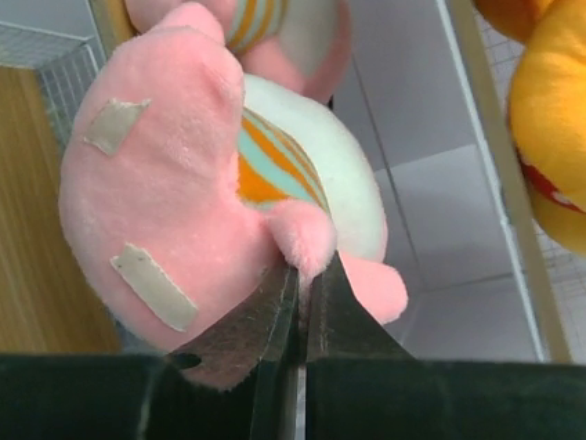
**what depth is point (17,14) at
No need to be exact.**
Roughly 50cm.

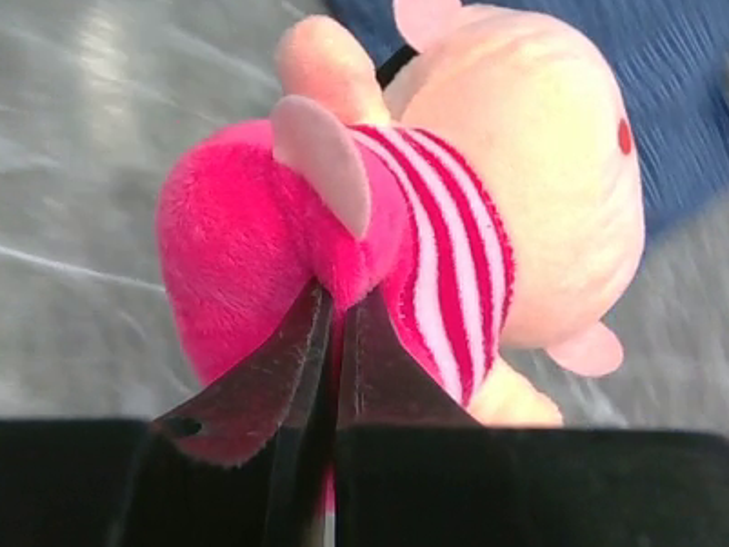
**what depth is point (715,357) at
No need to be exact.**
Roughly 47cm.

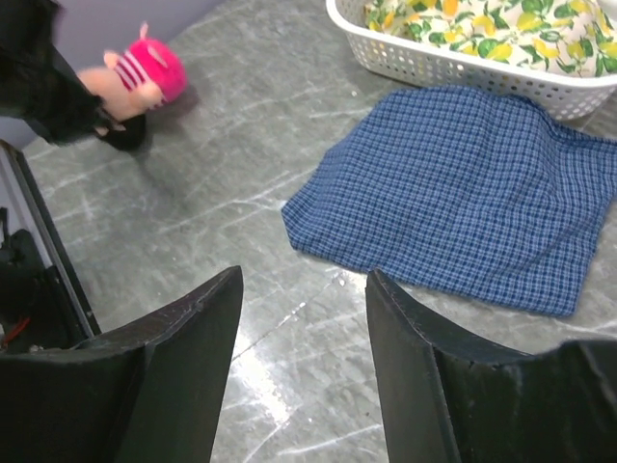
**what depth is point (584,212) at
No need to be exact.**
Roughly 35cm.

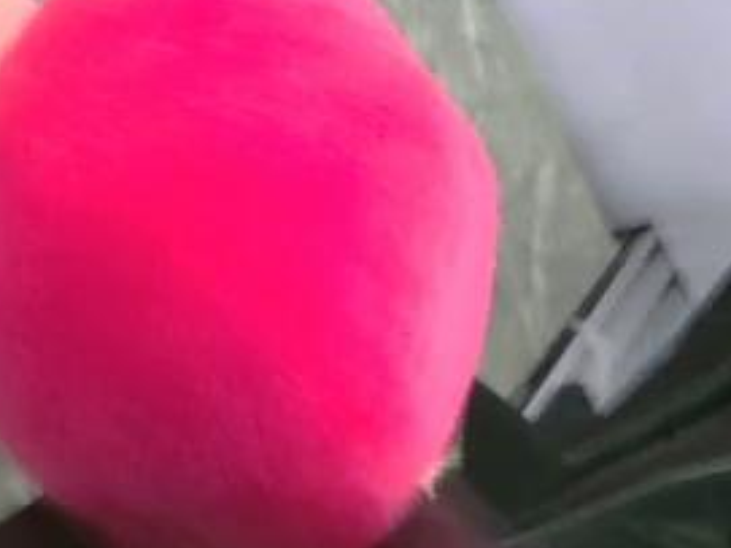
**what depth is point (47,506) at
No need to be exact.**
Roughly 10cm.

